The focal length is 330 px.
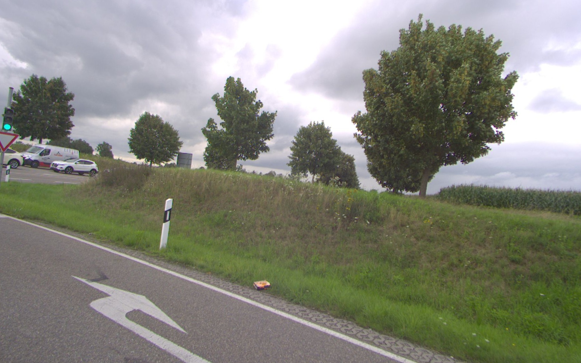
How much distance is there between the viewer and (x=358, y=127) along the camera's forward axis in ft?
64.3

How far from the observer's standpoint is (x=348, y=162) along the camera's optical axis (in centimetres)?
6362

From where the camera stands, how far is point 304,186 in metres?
10.5

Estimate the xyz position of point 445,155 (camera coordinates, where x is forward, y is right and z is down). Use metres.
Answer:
(18.64, 8.52, -1.39)

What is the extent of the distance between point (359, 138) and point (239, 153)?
6876 millimetres

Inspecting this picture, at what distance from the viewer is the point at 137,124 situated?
59.0 metres

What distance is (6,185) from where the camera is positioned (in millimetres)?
13813

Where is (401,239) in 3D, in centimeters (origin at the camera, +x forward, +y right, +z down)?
(733, 243, 122)

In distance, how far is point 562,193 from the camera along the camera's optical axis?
22.4 metres

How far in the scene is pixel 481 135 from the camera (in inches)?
617

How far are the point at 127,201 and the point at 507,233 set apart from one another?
37.7 ft

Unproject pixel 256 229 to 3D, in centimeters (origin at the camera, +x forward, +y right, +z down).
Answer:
(907, -93, 125)

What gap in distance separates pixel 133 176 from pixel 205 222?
19.2 ft

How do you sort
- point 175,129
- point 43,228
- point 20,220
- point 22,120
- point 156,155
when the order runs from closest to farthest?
point 43,228, point 20,220, point 22,120, point 156,155, point 175,129

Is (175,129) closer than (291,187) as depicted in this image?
No

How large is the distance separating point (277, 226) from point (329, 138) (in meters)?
36.7

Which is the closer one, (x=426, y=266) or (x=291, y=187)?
(x=426, y=266)

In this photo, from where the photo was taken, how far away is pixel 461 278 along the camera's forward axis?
608cm

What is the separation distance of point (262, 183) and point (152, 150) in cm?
5253

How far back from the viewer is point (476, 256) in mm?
6440

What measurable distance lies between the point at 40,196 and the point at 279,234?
1073 cm

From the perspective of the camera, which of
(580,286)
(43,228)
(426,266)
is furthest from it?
(43,228)

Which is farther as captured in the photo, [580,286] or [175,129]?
[175,129]
